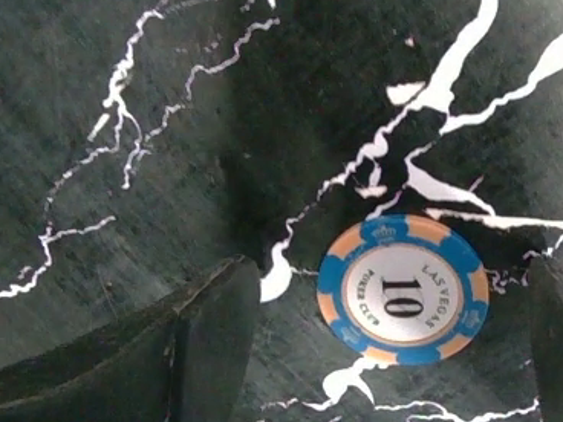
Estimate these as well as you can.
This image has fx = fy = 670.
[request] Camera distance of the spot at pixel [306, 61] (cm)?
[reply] 13.6 centimeters.
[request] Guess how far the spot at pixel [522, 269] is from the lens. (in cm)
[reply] 14.4 centimeters.
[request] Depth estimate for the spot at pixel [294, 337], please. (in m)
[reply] 0.169 meters.
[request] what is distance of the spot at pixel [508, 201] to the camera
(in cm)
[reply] 13.8 centimeters.
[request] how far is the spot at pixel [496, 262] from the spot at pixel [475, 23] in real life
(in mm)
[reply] 54 millimeters.
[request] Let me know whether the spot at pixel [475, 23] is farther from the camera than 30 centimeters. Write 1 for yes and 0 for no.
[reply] 0
